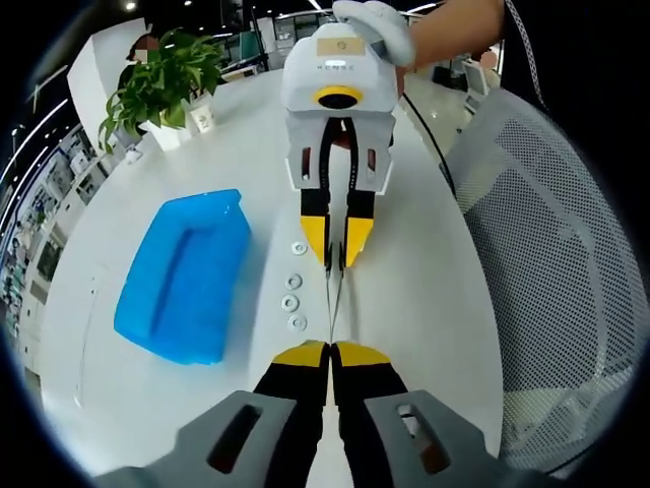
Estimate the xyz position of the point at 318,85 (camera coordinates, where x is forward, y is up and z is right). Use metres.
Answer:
(0.089, 0.082, -0.005)

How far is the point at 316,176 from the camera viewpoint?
0.163m

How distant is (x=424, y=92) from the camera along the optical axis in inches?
109.83

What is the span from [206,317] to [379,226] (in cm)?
18.6

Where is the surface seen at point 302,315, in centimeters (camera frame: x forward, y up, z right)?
(17.5, -6.1, -2.2)

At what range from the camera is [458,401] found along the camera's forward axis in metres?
0.115

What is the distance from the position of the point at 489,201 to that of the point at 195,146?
2.010ft

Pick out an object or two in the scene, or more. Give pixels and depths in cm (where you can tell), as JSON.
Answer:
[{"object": "container", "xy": [183, 275], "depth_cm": 20.4}, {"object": "mesh chair", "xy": [548, 264]}, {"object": "tweezers", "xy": [328, 305], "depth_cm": 17.9}]

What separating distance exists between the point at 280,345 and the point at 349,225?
115 mm

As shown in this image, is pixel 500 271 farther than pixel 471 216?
No

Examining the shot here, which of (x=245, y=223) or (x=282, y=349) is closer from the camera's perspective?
(x=282, y=349)

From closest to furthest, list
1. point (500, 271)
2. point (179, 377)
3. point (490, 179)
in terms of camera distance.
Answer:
point (179, 377) < point (500, 271) < point (490, 179)

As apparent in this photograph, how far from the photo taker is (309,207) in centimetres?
17.1

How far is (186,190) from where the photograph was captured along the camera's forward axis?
1.008ft

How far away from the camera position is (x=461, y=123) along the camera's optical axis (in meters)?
1.978

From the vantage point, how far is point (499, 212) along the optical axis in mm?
208

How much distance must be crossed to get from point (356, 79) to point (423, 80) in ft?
17.118

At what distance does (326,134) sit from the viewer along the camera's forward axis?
15.3 centimetres
